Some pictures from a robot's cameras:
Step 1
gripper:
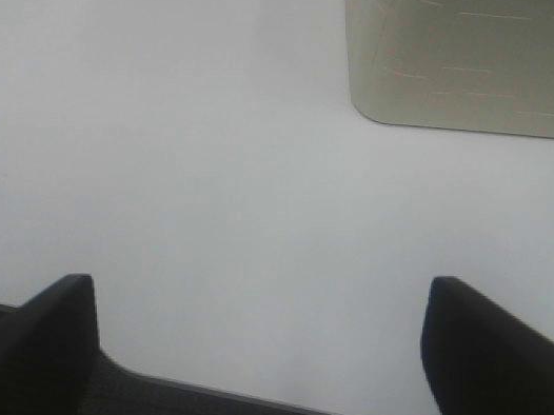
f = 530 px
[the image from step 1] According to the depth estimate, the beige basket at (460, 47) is three hundred eighty millimetres from the camera.
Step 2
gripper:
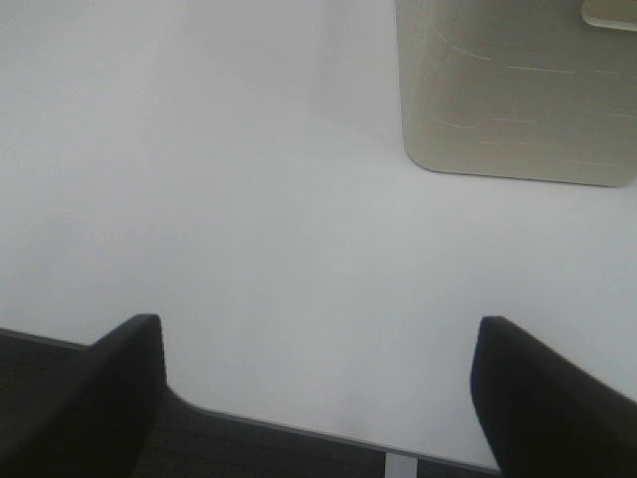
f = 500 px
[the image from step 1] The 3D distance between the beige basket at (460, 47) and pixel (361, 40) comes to seventy-six millimetres.
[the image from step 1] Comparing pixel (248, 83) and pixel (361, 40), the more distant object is pixel (248, 83).
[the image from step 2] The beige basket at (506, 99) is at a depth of three hundred eighty millimetres.
